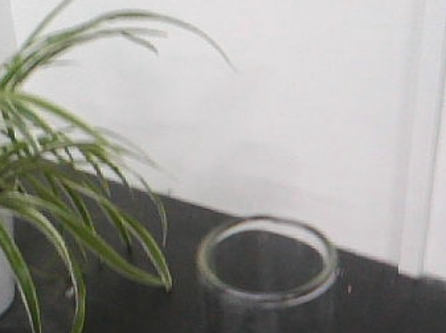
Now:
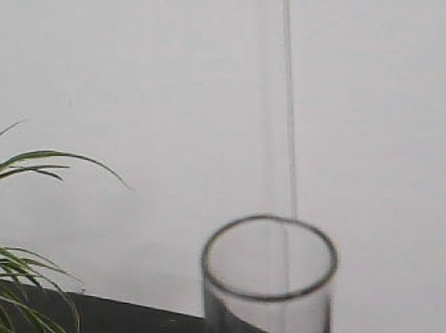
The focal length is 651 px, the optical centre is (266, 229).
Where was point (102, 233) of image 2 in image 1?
[198, 126]
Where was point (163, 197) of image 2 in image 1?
[274, 87]
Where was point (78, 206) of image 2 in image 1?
[173, 92]
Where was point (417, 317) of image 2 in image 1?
out of view
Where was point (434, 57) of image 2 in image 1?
out of view
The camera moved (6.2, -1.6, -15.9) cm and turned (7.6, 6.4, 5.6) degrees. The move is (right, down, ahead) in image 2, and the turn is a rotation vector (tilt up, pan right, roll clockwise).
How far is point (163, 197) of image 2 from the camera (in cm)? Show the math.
In image 1: (274, 87)
Lens distortion: small
Without the rotation = (274, 87) rotated by (-7.6, -6.4, -5.6) degrees = (192, 178)
Disparity in x = 192 − 163 = 29 px
Pixels from centre = 192 − 266 = -74 px
Depth = (focal length × move right − pixels from centre × move ahead) / disparity = (651 × 6.2 − (-74) × (-15.9)) / 29 = (4036.2 − 1176.6) / 29 = 2859.6 / 29 = 98.6 cm
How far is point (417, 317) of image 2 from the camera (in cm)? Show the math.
In image 1: out of view, so can't triangulate
Depth by eye ≈ 84.0 cm
